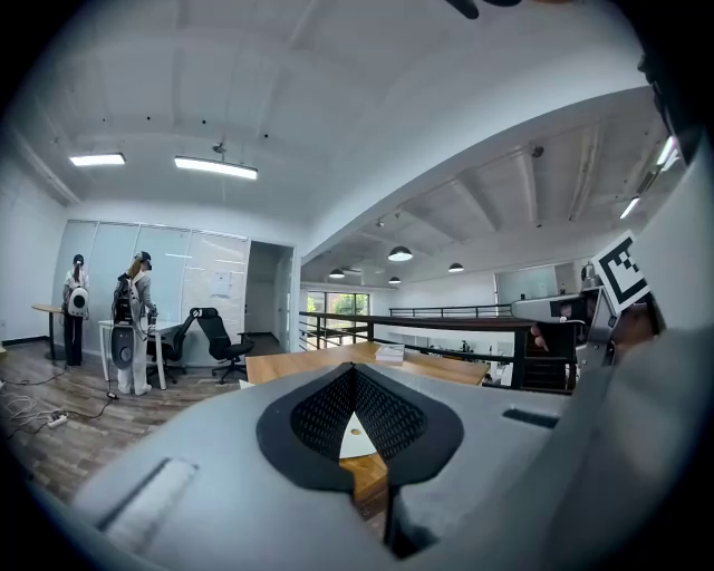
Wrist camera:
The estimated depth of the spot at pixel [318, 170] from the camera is 2.8 metres.
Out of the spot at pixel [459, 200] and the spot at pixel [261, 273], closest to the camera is the spot at pixel [459, 200].
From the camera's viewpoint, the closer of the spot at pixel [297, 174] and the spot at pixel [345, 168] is the spot at pixel [345, 168].
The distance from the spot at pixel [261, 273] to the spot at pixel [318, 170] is 4.1 metres.
